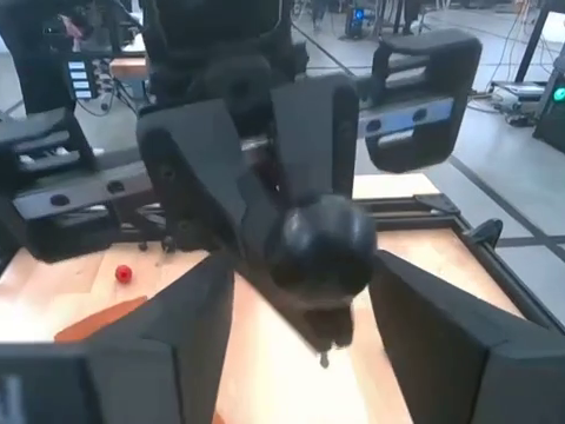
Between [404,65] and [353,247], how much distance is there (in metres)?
0.10

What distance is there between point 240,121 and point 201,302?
0.246 ft

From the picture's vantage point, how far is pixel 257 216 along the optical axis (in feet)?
0.37

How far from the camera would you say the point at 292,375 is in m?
0.42

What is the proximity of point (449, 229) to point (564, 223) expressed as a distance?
6.433 feet

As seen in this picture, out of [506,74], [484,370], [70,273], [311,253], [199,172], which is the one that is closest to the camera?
[484,370]

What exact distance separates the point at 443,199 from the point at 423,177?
0.370ft

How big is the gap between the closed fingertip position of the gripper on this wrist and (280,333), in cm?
38.2

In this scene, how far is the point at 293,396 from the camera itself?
40.2 cm

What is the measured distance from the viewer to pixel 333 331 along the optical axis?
3.99 inches

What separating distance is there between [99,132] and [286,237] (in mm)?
3065

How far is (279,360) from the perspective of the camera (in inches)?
17.18

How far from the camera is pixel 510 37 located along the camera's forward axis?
13.452ft

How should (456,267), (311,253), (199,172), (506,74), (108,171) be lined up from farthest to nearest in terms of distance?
1. (506,74)
2. (456,267)
3. (108,171)
4. (199,172)
5. (311,253)

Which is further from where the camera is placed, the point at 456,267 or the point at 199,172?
the point at 456,267

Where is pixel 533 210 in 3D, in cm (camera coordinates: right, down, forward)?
(143.9, -1.0, 227.2)

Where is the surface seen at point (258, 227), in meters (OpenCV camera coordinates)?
(-0.007, 0.005, 0.109)

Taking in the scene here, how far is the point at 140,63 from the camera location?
162.8 centimetres

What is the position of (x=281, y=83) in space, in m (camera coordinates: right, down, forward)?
(0.000, -0.049, 0.147)

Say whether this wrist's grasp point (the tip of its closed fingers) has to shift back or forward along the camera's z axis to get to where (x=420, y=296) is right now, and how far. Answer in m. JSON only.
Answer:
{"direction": "back", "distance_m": 0.028}

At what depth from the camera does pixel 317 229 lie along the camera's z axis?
0.09 meters

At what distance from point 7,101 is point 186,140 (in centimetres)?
365.1

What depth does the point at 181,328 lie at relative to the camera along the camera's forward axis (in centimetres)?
6.6

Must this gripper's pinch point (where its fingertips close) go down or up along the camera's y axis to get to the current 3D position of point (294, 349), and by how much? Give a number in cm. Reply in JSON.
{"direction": "down", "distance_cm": 14.3}

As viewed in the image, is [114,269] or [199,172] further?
[114,269]

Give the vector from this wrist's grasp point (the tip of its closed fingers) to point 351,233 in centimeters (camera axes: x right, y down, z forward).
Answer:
(1.1, -1.3, -2.3)
